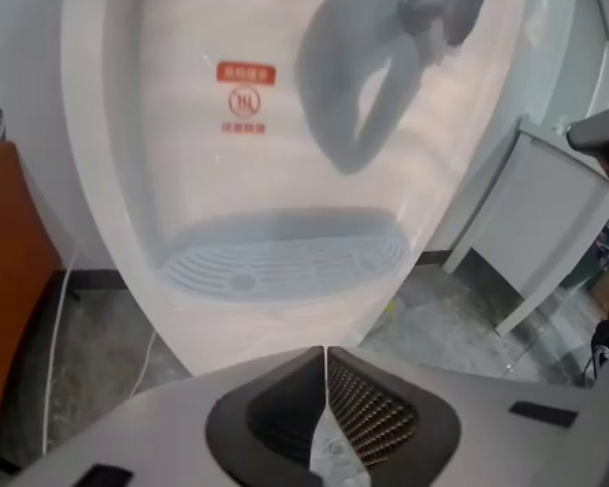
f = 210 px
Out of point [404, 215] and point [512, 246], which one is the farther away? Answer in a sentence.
Point [512, 246] is the more distant one.
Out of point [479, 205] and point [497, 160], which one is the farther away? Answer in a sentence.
Point [479, 205] is the more distant one.
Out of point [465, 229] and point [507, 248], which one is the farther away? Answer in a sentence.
Point [465, 229] is the more distant one.
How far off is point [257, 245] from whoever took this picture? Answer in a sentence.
I'd say 6.8 in.
